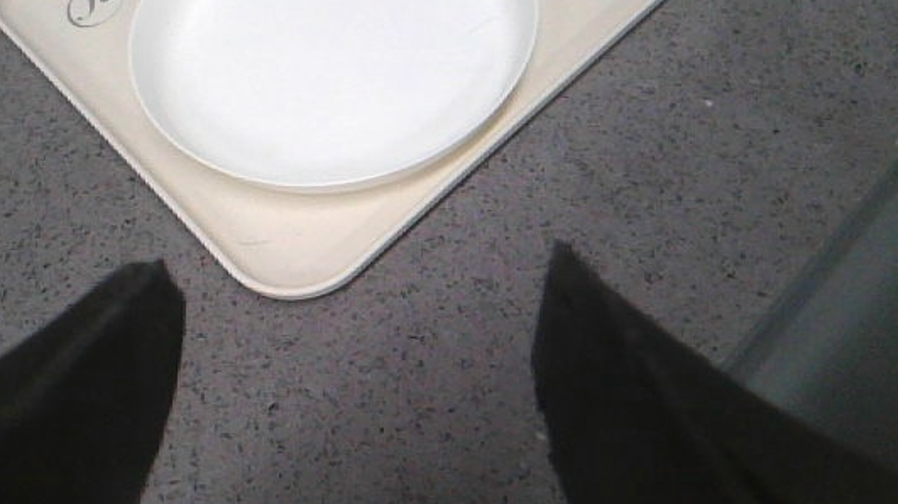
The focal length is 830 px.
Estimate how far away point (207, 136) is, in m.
0.355
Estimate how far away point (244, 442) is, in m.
0.287
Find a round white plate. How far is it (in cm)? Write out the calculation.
Pixel: (344, 26)
Edges: (131, 36), (535, 36)
Span in pixels = 535 − 131 = 404 px
Actual span ≈ 18.1 cm
Depth = focal length × actual span / span in pixels = 830 × 18.1 / 404 = 37.2 cm
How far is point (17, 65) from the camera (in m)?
0.407
